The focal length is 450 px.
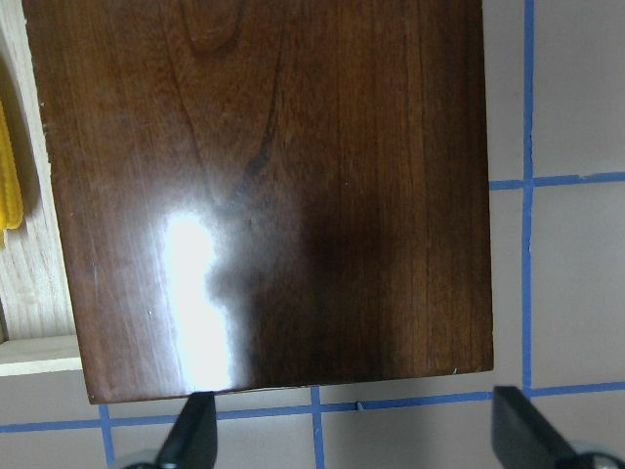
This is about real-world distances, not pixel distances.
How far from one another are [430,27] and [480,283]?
153 mm

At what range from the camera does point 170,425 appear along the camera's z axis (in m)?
0.523

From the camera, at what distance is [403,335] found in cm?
28.3

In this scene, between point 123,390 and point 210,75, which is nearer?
point 210,75

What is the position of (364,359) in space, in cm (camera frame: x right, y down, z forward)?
(3.1, 7.7, 28.5)

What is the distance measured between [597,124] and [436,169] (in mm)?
316

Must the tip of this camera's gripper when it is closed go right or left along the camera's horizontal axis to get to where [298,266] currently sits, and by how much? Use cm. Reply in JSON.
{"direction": "left", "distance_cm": 2.3}

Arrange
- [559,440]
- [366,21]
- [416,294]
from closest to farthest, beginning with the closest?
[559,440] → [366,21] → [416,294]

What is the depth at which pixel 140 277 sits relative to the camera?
276 millimetres

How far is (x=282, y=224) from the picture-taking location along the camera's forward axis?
27.2 cm

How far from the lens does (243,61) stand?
0.258 meters

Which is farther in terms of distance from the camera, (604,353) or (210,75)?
(604,353)

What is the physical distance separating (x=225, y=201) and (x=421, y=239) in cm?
12.0

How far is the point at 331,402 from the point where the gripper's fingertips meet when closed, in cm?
38.1

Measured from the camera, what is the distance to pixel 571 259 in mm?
494

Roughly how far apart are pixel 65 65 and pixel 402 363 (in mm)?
268

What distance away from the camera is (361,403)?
51.9 cm

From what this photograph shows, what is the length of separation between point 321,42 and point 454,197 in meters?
0.118

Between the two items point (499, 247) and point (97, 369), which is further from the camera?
point (499, 247)

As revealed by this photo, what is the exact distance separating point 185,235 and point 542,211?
1.270 ft

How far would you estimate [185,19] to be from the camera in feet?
0.835

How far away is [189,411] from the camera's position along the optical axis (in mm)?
131

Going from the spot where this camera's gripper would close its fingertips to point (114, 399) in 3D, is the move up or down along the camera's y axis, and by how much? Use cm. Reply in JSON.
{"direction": "down", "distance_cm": 4.6}

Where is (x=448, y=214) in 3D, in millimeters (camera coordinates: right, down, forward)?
(80, -13, 271)

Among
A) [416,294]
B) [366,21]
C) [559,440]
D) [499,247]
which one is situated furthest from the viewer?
[499,247]

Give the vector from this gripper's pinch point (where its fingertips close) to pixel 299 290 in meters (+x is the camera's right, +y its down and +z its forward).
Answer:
(-0.022, -0.024, 0.118)

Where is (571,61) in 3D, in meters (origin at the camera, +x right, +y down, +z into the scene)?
(0.264, -0.180, 0.464)
